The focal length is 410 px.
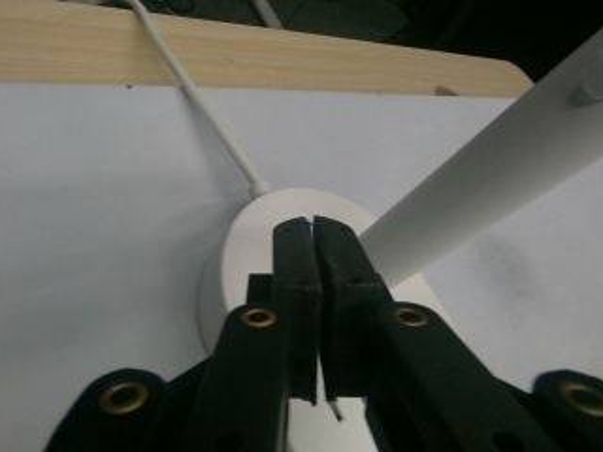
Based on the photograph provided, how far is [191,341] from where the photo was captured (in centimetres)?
15.7

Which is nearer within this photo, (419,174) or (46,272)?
(46,272)

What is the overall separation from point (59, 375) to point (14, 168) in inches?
3.40

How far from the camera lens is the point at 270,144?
239mm

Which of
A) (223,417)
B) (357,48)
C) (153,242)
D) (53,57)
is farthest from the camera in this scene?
(357,48)

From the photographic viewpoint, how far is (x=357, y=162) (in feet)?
0.88

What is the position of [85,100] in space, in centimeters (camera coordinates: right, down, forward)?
(-10.5, -6.1, 19.1)

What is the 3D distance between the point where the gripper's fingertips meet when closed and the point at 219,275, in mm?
45

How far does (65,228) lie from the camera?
0.15m

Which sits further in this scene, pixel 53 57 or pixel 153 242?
pixel 53 57

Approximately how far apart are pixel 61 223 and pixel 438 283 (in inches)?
7.89

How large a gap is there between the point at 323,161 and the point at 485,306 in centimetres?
13.2

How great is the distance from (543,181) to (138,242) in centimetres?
14.4

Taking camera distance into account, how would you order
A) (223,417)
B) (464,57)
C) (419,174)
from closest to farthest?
(223,417) → (419,174) → (464,57)

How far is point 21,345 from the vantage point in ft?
0.42

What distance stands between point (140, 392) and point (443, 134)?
334 mm

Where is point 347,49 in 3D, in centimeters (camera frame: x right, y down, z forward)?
(4.3, -16.8, 39.3)

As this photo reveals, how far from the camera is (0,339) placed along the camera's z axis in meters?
0.13

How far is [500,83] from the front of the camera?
54.0 cm

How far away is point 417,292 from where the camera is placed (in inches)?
7.29

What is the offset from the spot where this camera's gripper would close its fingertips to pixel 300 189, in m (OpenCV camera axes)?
(-0.002, -0.024, 0.071)

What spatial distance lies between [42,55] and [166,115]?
8.4 centimetres

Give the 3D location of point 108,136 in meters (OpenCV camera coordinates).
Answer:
(-0.091, -0.042, 0.187)

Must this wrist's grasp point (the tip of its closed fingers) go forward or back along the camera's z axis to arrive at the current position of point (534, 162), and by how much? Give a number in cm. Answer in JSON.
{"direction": "back", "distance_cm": 1.7}

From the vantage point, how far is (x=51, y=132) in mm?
173

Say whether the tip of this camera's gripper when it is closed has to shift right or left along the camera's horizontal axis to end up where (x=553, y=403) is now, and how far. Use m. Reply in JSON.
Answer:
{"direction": "right", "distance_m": 0.032}
